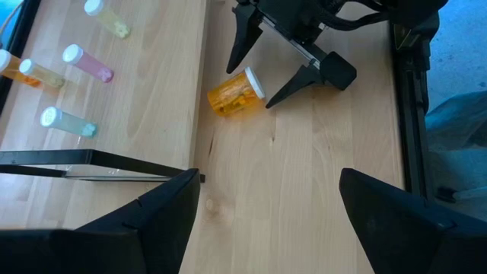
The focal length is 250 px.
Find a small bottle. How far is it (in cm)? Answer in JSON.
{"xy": [56, 119], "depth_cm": 29.9}
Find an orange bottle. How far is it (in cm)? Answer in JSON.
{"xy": [239, 92], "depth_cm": 31.3}
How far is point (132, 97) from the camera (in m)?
0.352
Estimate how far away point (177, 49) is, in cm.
35.3
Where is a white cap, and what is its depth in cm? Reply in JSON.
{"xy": [73, 52], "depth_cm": 32.1}
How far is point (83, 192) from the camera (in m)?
0.387
